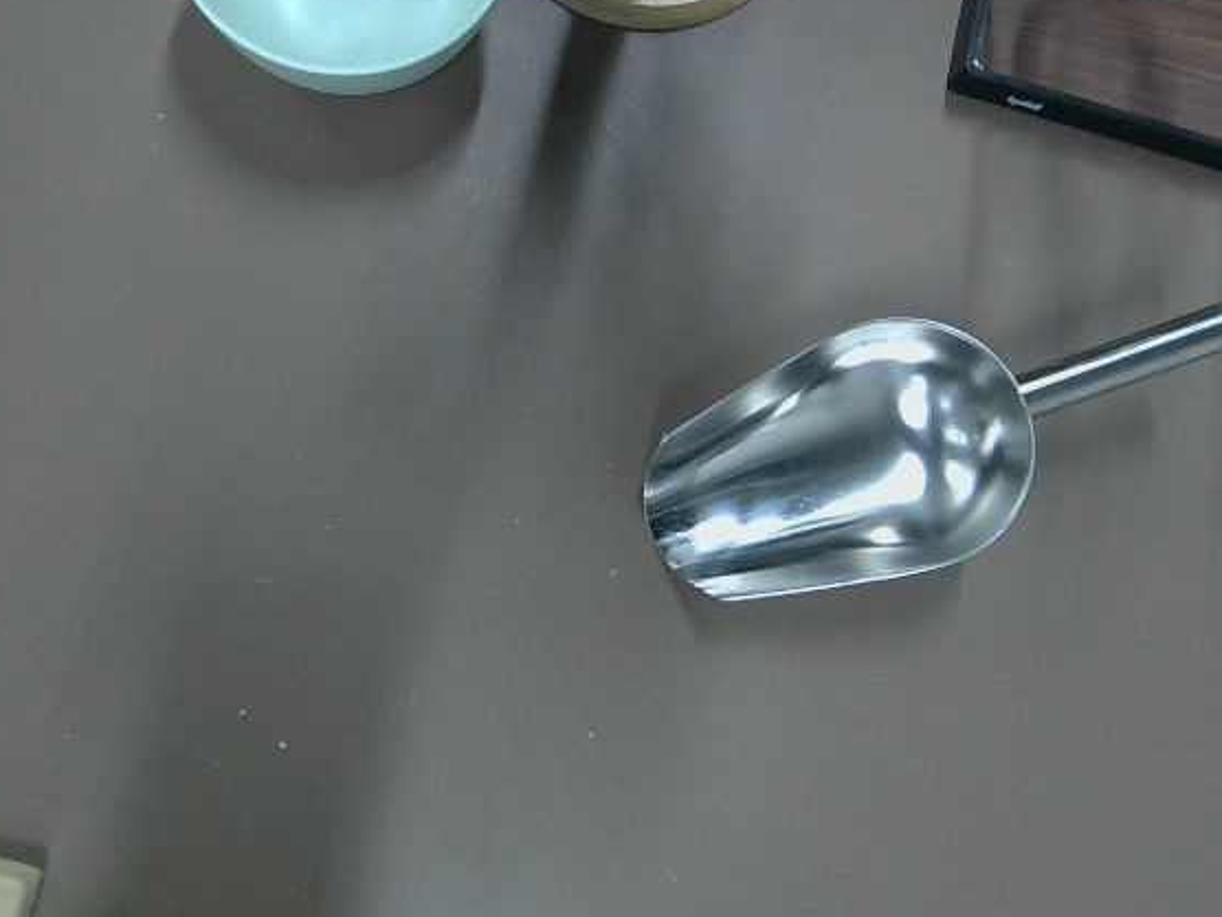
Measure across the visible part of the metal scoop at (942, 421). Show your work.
Actual size ≈ 9.2 cm
Opposite edges: (926, 321), (965, 558)
Size in pixels = √((965 − 926)² + (558 − 321)²) = 240 px
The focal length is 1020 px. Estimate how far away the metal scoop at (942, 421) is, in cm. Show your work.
Distance from the camera = focal length × actual size / size in pixels = 1020 × 9.2 / 240 = 39.1 cm
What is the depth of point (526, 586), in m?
0.406
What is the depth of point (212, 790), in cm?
38.1
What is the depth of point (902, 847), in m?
0.398
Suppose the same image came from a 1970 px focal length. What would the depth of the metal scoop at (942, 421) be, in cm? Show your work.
Distance from the camera = focal length × actual size / size in pixels = 1970 × 9.2 / 240 = 75.5 cm
